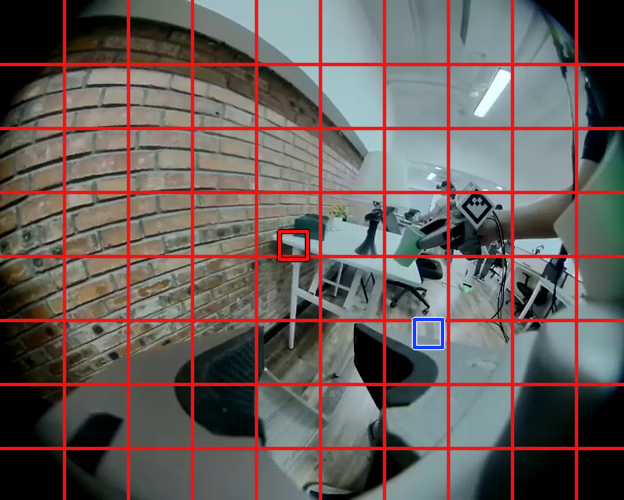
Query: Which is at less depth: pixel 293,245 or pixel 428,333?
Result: pixel 293,245
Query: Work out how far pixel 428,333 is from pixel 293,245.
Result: Estimated: 154.1 centimetres.
